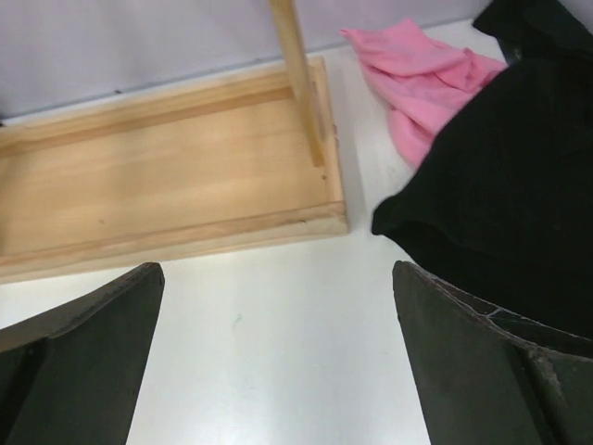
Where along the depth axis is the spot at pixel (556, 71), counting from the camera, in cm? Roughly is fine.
Approximately 46 cm.
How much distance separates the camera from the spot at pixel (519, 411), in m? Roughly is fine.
It's 0.07 m away.
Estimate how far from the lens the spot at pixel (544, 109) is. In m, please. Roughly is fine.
0.43 m, roughly.
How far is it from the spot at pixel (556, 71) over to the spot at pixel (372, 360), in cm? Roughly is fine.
Just about 38 cm.
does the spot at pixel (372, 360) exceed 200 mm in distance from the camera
Yes
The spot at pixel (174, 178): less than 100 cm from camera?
Yes
